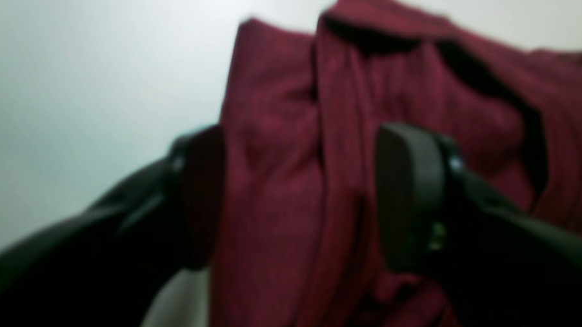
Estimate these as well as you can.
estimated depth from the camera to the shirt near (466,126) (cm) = 16
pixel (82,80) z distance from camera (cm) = 15
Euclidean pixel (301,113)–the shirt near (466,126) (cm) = 8
